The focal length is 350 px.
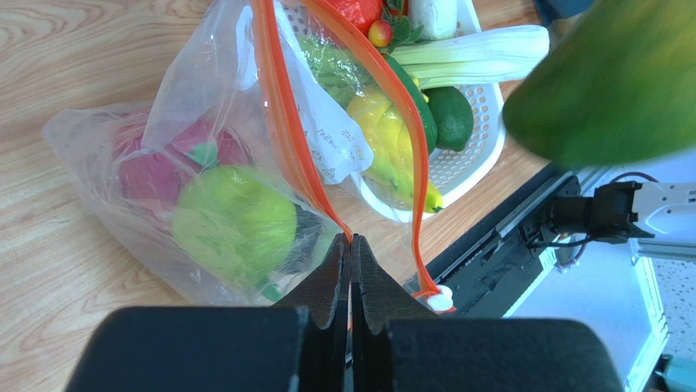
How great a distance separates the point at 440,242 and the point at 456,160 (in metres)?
0.120

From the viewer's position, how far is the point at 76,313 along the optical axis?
278 millimetres

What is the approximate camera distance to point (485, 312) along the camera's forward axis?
52.7 centimetres

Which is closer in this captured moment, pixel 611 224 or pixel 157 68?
pixel 157 68

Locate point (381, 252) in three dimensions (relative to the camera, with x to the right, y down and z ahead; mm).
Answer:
(35, 65, 435)

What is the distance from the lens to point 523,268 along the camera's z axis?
0.583 meters

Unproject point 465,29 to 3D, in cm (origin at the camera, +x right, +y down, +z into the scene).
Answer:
(13.2, -19.8, 41.1)

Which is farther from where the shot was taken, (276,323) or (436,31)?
(436,31)

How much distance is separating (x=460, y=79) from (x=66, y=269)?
0.413 meters

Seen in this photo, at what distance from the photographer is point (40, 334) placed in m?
0.266

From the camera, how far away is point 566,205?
1.949ft

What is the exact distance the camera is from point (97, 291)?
0.936 feet

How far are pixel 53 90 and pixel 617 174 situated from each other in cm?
95.0

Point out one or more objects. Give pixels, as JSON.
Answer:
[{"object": "round green fruit", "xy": [233, 222]}, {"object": "red zipper strip", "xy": [277, 123]}, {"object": "pink dragon fruit", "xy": [143, 164]}]

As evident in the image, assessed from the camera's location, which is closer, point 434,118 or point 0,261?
point 0,261

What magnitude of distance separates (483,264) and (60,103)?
53.0cm

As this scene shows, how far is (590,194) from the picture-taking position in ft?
2.345

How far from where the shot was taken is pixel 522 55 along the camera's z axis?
364 millimetres
